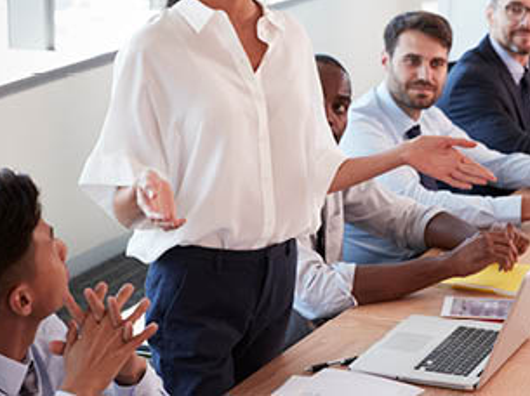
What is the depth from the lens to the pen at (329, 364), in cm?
235.4
